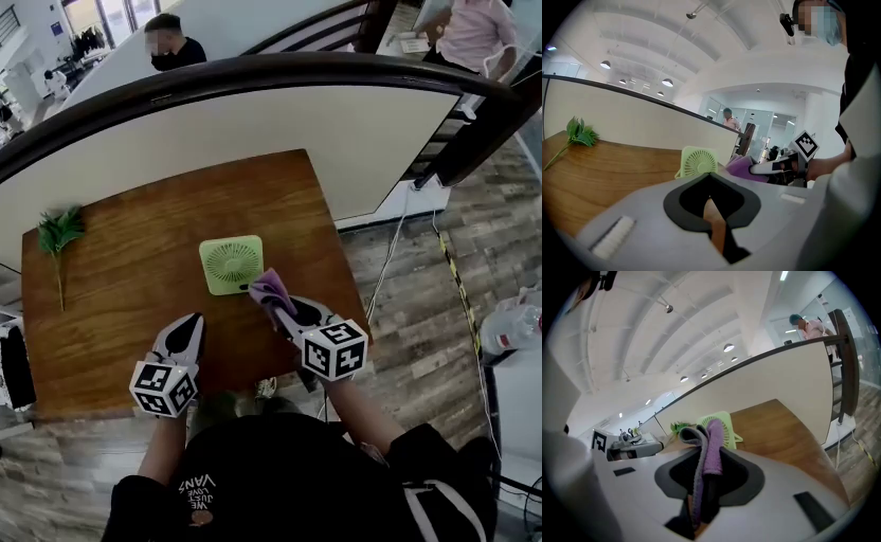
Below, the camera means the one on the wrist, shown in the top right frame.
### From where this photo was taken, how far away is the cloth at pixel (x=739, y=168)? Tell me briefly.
Approximately 185 millimetres.

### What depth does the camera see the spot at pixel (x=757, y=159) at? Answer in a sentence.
Its depth is about 2936 millimetres.

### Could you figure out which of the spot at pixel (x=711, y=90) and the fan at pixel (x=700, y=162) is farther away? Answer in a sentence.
The spot at pixel (x=711, y=90) is more distant.

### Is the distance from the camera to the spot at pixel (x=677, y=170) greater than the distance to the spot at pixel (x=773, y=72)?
nope

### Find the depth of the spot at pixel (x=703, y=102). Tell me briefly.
Somewhere near 3536 millimetres.

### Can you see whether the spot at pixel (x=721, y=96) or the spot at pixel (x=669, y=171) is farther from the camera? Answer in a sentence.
The farther one is the spot at pixel (x=721, y=96).

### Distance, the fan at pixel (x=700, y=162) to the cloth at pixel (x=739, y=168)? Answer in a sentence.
That's roughly 113 millimetres.

